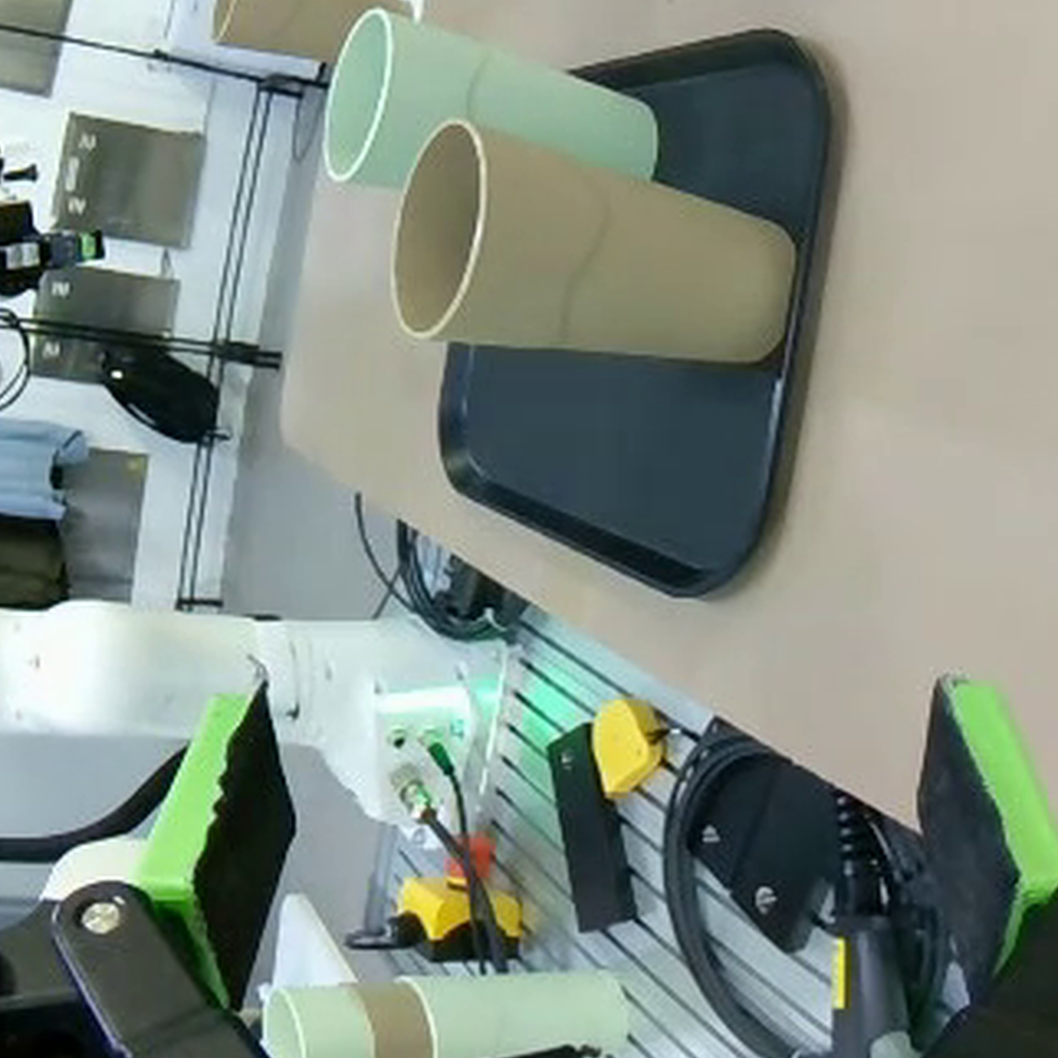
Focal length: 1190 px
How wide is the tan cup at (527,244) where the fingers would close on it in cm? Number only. 7.1
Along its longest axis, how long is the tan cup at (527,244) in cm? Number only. 16.6
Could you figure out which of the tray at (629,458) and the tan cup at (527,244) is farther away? tray
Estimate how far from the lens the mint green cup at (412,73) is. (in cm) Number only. 52.9
